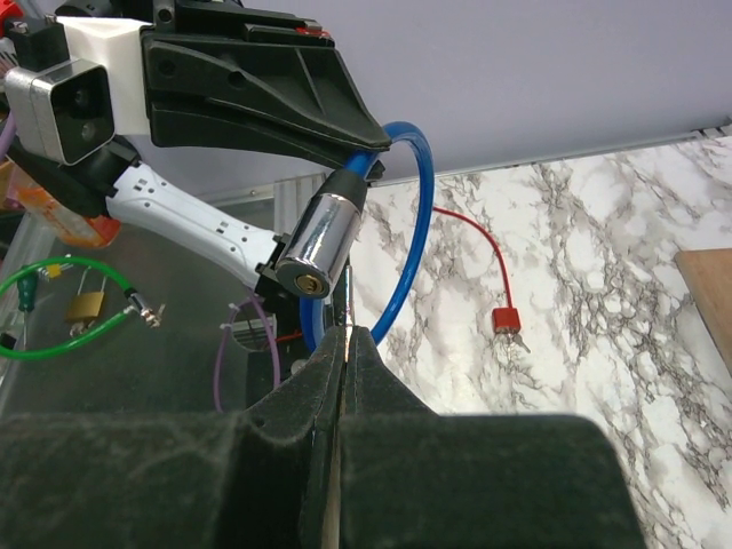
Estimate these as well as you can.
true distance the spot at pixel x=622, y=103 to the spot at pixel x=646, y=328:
41.1 cm
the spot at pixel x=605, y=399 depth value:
54.8 cm
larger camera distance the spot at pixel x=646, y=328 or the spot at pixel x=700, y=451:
The spot at pixel x=646, y=328
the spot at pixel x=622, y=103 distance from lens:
76.4 cm
